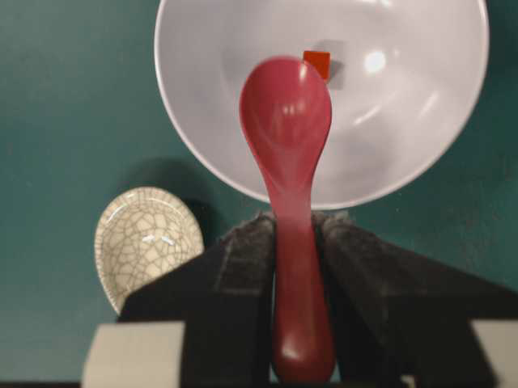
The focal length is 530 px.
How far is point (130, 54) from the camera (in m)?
0.321
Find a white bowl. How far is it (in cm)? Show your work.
Location: (148, 234)
Edges: (97, 269), (185, 205)
Size in pixels = sqrt((185 - 97)^2 + (269 - 205)^2) = 109 px
True size: about 6.2 cm
Distance from the camera = focal length * true size / size in pixels = 530 * 6.2 / 109 = 30.1 cm
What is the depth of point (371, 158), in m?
0.270
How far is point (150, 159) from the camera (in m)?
0.320
